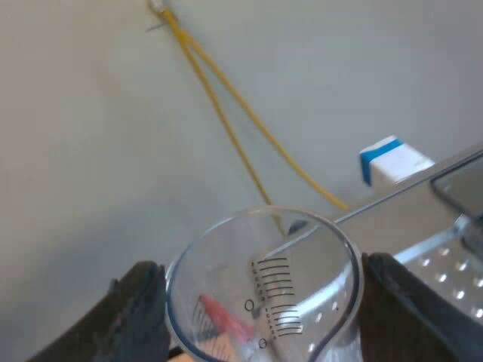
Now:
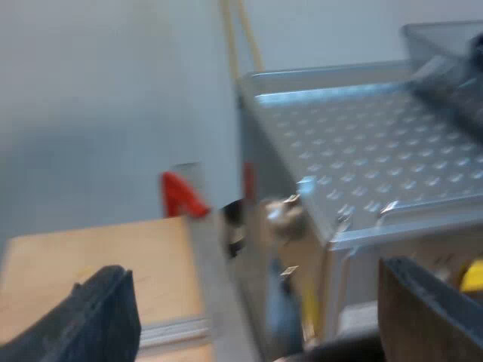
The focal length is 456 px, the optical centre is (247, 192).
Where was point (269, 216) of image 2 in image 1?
out of view
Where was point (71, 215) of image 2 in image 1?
hidden
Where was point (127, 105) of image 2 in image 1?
[129, 200]
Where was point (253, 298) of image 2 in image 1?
out of view
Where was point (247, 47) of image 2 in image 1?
[230, 100]
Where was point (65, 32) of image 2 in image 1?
[41, 159]
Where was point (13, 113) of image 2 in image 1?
[21, 250]
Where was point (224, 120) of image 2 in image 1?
[231, 176]
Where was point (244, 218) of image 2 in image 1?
out of view
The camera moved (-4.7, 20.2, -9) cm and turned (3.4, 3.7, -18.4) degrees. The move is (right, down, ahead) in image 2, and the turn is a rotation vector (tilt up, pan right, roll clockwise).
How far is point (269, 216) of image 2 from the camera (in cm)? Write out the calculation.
Same point in image 1: out of view, so can't triangulate
Depth ~ 35.1 cm
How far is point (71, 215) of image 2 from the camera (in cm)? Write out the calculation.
Same point in image 1: hidden, so can't triangulate
Depth ~ 131.9 cm
